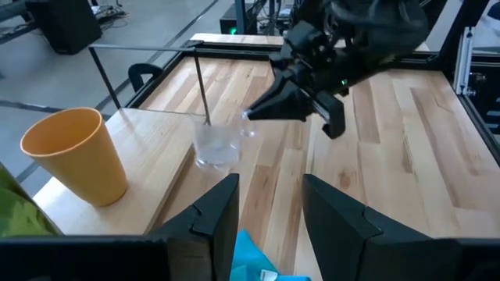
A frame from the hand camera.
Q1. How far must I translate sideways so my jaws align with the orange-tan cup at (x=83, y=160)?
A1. 8 in left

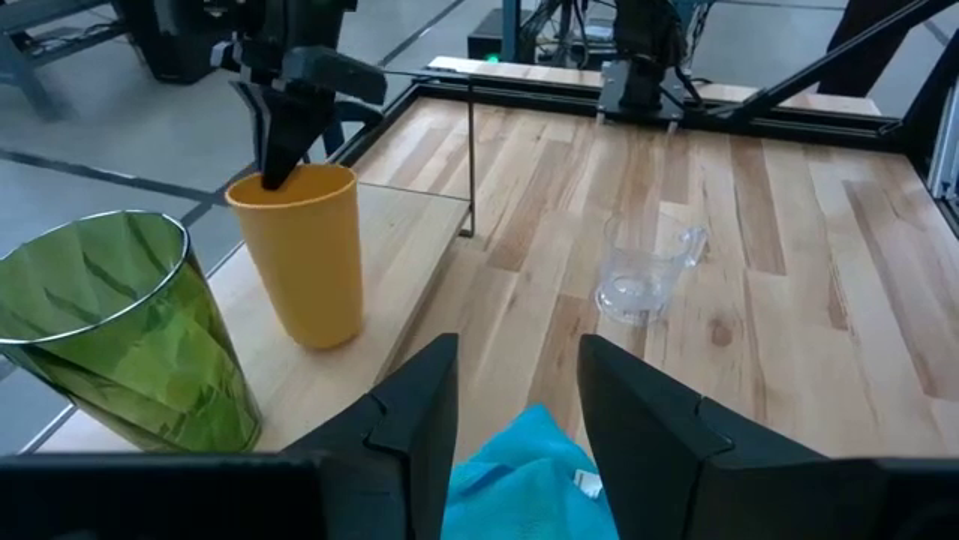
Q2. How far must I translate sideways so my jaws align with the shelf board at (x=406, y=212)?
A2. 4 in left

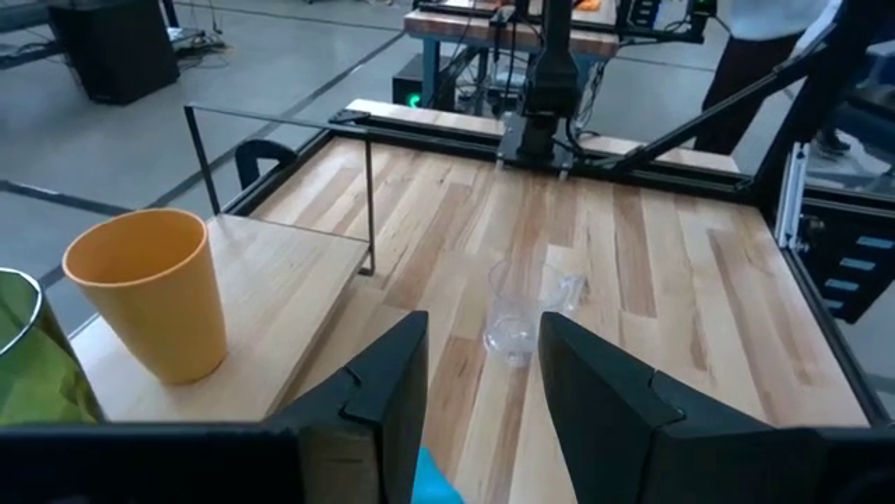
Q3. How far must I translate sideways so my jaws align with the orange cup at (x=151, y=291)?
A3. 8 in left

